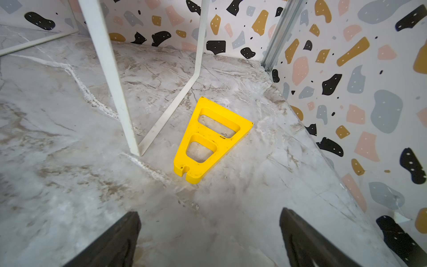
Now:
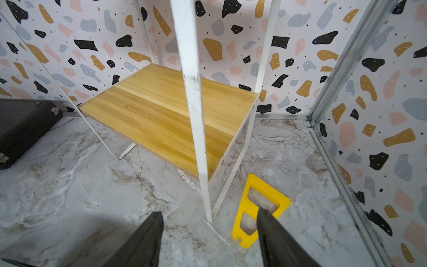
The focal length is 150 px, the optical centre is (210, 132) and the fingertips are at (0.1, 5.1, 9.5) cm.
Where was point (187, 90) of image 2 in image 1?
out of view
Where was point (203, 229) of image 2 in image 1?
[123, 166]
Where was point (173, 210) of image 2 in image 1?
[64, 145]
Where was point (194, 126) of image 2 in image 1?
out of view
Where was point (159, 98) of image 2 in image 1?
out of view
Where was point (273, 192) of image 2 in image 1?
[232, 115]
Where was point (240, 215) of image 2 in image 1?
[186, 141]
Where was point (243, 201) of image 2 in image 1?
[190, 125]
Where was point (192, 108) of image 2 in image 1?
out of view
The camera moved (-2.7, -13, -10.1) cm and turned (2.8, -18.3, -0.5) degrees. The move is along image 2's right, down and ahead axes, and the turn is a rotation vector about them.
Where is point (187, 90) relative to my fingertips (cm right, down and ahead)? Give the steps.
Match in image 1: out of view, so can't triangulate
Estimated depth: about 9.5 cm
Right of the camera: about -1.4 cm
Down from the camera: about -2.5 cm
From the fingertips = (right, down, depth) - fingertips = (-1.4, -2.5, 9.5) - (0.1, 5.1, 9.5) = (-1.5, -7.6, 0.0) cm
If I closed now, would that point be between the fingertips? no
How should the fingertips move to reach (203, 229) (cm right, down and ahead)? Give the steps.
Match in image 1: (123, 166)
Lens distortion: small, but non-square pixels can throw off triangulation
Estimated depth: about 28.9 cm
Right of the camera: about -1.4 cm
Down from the camera: about 17.4 cm
From the fingertips = (right, down, depth) - fingertips = (-1.4, 17.4, 28.9) - (0.1, 5.1, 9.5) = (-1.5, 12.3, 19.4) cm
If I closed now, would that point be between the fingertips? no
